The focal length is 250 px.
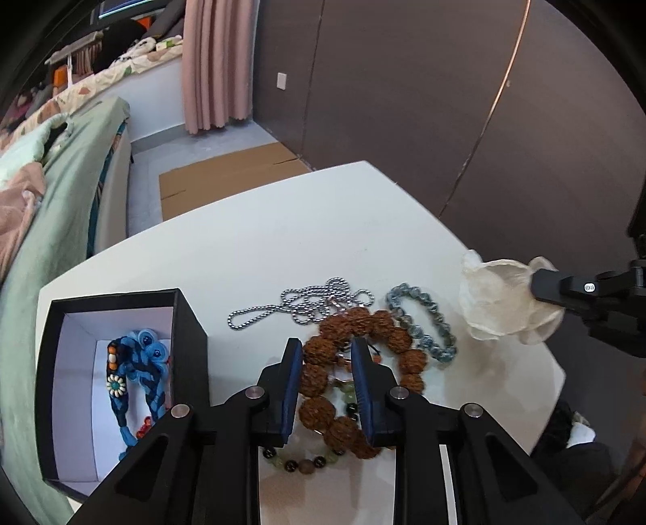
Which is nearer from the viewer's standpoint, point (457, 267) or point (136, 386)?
point (136, 386)

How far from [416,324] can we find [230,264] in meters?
0.153

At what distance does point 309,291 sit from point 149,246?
15.6 cm

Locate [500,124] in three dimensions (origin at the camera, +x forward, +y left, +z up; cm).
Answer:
(35.3, -37.7, 33.8)

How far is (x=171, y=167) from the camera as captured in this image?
100.2 cm

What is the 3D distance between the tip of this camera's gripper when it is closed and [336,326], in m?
0.015

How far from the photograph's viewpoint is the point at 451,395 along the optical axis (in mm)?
148

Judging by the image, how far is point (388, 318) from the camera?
0.152 meters

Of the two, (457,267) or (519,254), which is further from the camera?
(519,254)

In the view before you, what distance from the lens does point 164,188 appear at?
90.1cm

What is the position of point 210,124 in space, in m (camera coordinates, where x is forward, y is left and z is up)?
(1.211, 0.715, 0.978)

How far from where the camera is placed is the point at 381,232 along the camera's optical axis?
9.04 inches

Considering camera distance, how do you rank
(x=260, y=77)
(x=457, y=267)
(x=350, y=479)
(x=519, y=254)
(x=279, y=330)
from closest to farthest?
1. (x=350, y=479)
2. (x=279, y=330)
3. (x=457, y=267)
4. (x=519, y=254)
5. (x=260, y=77)

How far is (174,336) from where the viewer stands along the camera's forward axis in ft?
0.308

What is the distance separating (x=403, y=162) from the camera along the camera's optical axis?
2.104 ft

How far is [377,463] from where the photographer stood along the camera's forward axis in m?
0.119

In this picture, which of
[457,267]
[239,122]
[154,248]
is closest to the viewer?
[154,248]

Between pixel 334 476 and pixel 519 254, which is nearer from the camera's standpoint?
pixel 334 476

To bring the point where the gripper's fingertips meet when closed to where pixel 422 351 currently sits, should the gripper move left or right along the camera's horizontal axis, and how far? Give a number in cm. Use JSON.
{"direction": "right", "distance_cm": 6.5}

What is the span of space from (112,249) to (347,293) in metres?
0.230

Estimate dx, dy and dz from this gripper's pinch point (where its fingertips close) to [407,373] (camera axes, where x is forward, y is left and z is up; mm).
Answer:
(5, -50, -20)

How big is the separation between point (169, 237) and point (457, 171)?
612 millimetres

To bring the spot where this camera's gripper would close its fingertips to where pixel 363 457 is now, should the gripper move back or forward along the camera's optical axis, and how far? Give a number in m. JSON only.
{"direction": "back", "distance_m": 0.022}

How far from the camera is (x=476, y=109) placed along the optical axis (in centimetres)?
38.2

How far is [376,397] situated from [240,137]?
5.077 ft

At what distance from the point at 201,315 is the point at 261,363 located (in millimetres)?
57

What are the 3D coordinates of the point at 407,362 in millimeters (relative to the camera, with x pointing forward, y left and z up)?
(137, -49, -48)
